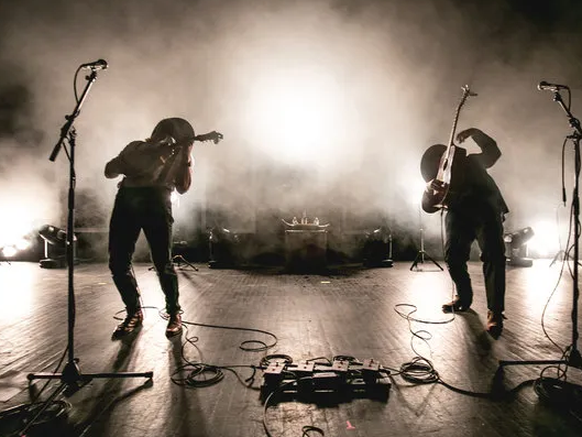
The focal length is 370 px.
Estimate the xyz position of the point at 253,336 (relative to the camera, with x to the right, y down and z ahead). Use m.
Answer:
(-0.30, 0.96, 3.02)

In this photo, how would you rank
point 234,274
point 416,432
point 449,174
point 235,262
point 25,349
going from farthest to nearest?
point 235,262 → point 234,274 → point 449,174 → point 25,349 → point 416,432

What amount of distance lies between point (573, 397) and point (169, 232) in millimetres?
2927

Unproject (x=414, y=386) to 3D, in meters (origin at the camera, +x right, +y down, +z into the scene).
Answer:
(0.70, 0.95, 2.05)

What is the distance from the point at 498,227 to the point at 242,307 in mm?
2648

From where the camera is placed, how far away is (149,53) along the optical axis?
7607mm

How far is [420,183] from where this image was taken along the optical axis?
8.75 meters

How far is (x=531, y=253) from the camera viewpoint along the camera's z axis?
8.97m

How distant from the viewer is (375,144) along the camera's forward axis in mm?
8758

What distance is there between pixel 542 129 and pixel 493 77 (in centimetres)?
195

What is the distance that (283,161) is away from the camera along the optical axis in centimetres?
887

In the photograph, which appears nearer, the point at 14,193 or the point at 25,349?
the point at 25,349

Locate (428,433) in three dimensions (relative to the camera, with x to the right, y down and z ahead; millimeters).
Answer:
(601, 937, 1587)

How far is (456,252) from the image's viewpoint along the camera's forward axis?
3.56 meters

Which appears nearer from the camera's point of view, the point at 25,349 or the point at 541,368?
the point at 541,368

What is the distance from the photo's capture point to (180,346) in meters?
2.79

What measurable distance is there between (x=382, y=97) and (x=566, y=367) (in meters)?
7.05

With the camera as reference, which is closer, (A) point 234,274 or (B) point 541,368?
(B) point 541,368

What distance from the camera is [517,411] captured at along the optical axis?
176 centimetres

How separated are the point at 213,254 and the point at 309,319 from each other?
17.9ft

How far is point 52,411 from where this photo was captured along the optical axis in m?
1.81

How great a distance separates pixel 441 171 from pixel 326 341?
6.83 feet

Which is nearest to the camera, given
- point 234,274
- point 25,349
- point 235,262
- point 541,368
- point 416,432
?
point 416,432
